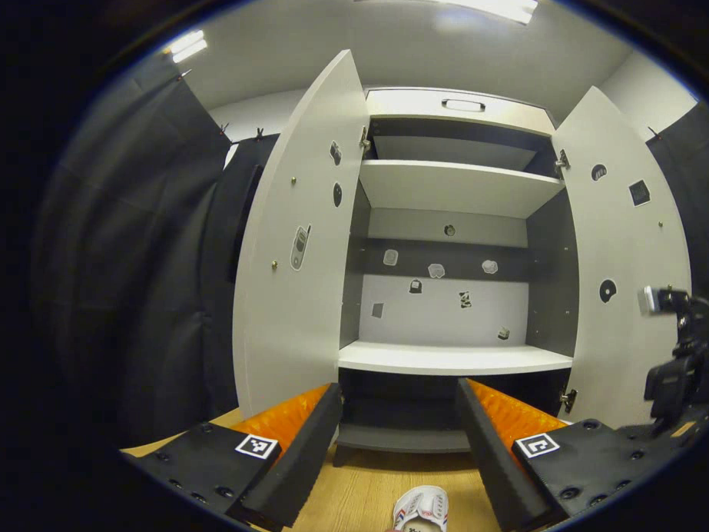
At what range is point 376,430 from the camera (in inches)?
16.98

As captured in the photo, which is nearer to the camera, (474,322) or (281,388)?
(281,388)

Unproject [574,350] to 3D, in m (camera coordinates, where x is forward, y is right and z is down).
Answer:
(0.310, 0.424, 0.190)

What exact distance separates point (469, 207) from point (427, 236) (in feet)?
0.527

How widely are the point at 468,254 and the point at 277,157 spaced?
61.0 cm

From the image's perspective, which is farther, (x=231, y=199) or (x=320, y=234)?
(x=231, y=199)

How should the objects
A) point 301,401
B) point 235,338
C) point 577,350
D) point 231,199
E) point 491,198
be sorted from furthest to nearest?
point 231,199
point 491,198
point 577,350
point 235,338
point 301,401

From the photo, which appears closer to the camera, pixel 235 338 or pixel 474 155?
pixel 235 338

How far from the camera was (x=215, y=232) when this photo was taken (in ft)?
3.216

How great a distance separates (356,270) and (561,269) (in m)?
0.504

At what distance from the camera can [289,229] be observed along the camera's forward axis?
24.0 centimetres

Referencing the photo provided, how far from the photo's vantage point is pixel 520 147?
49.1cm

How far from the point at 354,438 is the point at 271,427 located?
439mm

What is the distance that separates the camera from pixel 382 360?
0.415m

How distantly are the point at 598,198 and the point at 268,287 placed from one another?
51.5cm

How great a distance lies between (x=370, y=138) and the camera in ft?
2.074

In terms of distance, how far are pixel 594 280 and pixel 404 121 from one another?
2.011 feet

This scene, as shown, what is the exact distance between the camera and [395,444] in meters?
0.367

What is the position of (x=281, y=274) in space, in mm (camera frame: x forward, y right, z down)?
(230, -71, 8)

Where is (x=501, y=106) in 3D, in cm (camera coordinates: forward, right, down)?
(44.5, 36.6, -50.8)

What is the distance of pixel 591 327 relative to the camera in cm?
26.8

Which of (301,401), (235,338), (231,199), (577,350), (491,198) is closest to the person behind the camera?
(301,401)

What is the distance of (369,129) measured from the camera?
0.603 meters
